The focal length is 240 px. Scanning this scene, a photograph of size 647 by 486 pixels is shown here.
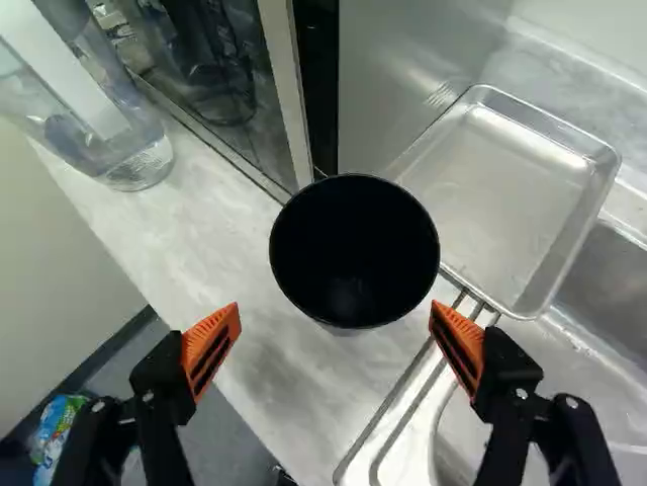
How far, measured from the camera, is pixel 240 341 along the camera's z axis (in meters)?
0.26

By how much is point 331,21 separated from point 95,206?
0.40m

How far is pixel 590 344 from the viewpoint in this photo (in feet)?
1.31

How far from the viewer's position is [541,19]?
1.015 feet

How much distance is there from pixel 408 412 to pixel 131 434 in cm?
22.1

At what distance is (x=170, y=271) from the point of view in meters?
0.29

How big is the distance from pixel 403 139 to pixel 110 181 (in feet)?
1.25

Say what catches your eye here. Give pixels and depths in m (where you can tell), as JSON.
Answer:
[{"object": "dark cup", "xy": [354, 253]}, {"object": "shallow metal tray", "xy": [517, 192], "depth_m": 0.317}, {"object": "sink", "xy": [607, 279]}]

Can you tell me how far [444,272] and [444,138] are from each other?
0.21 m

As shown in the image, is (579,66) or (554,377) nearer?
(579,66)

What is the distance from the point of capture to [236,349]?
0.26 meters

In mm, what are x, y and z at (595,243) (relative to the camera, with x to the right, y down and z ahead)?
(366, -12, 320)

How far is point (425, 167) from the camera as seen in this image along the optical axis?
0.34 m

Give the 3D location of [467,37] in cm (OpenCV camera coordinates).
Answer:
(13.8, -22.0, 23.8)

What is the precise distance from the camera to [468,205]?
0.31 meters

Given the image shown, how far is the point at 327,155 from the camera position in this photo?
0.19m

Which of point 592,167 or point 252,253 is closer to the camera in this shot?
point 252,253

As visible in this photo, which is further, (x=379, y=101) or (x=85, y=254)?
(x=85, y=254)
